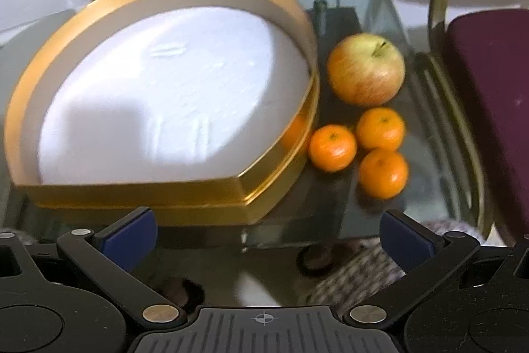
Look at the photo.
Query: Of the gold box at pixel (241, 199) and the apple, which is smaller once you account for perspective?
Result: the apple
Query: Against the gold box at pixel (241, 199), is the apple positioned right or left in this shot?
Result: right
Query: In the wrist camera image, which vertical direction is the apple from the gold box at pixel (241, 199)? Reply with down or up.
Result: up
